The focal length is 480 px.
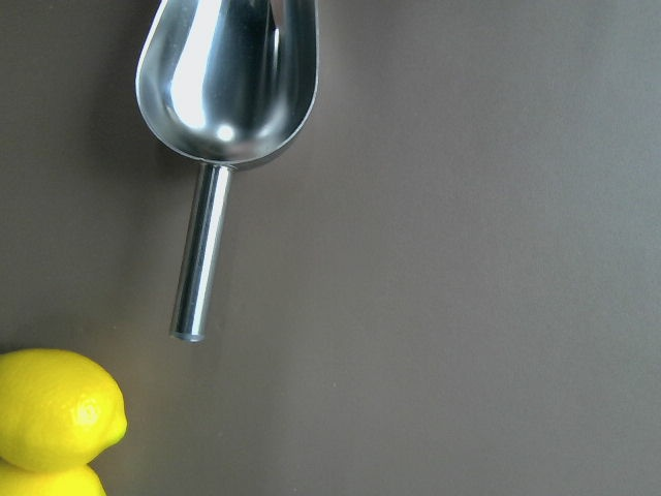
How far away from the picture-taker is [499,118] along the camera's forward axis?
11.65 inches

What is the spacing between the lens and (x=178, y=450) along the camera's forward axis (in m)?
0.32

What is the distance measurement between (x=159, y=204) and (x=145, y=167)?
0.03m

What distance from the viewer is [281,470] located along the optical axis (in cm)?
31.8

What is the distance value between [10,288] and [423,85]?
297mm

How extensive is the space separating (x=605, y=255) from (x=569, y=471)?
0.470 ft

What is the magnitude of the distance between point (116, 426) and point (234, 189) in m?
0.16

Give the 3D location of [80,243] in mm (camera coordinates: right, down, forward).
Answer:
(-163, -2, 309)

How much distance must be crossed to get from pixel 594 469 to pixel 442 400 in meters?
0.11

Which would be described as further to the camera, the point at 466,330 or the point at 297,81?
the point at 466,330

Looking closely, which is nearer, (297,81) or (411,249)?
(297,81)

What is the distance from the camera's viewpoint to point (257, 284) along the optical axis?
1.012 feet

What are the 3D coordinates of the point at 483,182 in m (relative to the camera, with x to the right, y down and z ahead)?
(0.095, -0.040, 0.299)

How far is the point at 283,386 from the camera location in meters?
0.31

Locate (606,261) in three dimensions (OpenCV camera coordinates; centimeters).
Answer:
(17.3, 1.0, 30.1)

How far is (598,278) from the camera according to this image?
11.88 inches

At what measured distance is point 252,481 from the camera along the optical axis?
0.32 meters

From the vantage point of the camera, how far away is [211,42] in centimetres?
28.2

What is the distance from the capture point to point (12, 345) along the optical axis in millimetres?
316

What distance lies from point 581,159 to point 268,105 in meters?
0.20

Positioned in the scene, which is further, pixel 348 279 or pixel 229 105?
pixel 348 279
